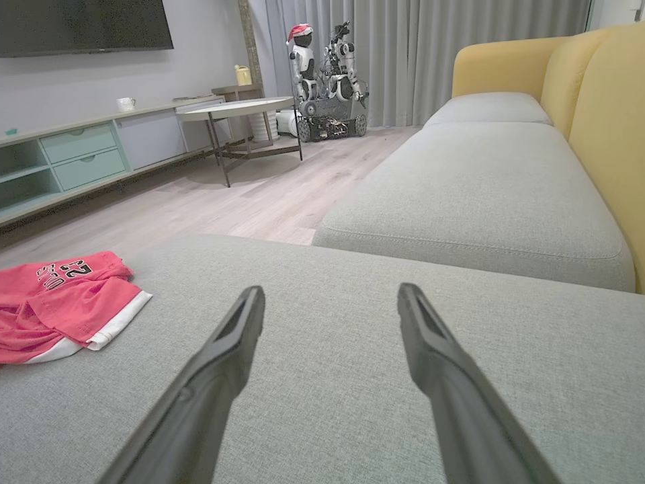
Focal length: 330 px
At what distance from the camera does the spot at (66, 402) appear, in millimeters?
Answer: Its depth is about 292 millimeters.
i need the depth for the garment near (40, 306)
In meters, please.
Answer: I'd say 0.388 meters.
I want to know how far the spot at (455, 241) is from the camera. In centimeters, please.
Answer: It's 56.6 centimeters away.
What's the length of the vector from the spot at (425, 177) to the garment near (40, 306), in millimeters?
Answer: Best guess: 735 millimeters.
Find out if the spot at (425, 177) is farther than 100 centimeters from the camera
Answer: no
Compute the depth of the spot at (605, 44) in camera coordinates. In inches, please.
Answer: Roughly 40.4 inches from the viewpoint.
